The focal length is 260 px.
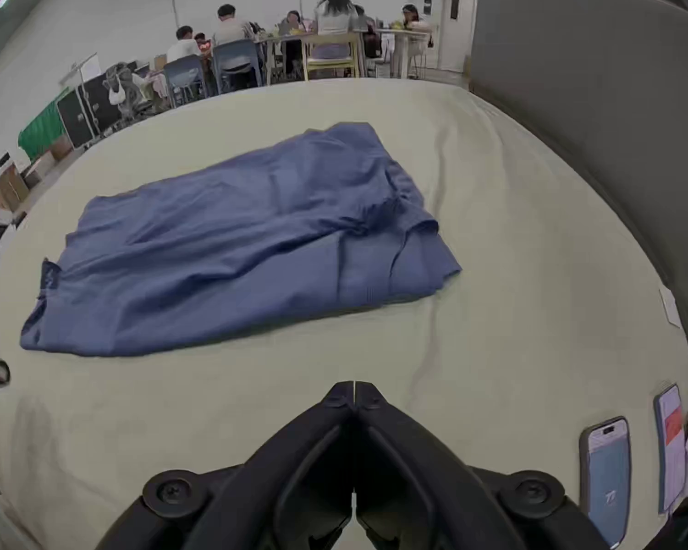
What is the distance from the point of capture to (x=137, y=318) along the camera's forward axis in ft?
0.743

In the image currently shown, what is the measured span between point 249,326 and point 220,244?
11.7 centimetres

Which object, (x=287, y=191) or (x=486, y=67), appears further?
(x=486, y=67)

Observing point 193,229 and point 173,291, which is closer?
point 173,291

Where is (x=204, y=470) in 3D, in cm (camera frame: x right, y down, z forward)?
(-11.1, 15.2, 14.8)

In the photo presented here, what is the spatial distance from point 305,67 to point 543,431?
300.7 centimetres

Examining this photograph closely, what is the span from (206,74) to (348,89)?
9.682ft

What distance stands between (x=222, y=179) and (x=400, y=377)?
37.2 cm

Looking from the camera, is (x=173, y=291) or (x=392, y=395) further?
(x=173, y=291)

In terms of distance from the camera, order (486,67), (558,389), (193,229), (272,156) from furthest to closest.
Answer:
1. (486,67)
2. (272,156)
3. (193,229)
4. (558,389)

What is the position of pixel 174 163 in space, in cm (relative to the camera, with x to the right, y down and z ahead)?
(-37.3, -24.4, 46.2)

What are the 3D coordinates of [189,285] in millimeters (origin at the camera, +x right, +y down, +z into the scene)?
(-168, 11, 251)

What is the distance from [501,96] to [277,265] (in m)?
0.943

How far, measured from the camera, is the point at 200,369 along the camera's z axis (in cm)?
20.2

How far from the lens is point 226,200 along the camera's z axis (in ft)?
1.096

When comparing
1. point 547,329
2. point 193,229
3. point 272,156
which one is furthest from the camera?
point 272,156

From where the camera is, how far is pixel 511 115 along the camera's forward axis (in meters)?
0.630

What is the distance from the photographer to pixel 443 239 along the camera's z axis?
0.921 ft

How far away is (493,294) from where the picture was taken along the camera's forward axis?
0.769ft

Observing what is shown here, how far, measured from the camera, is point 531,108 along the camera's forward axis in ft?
1.734

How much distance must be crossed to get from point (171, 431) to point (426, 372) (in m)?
0.225

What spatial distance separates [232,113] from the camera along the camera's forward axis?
648 millimetres

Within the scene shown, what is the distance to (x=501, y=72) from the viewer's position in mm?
605
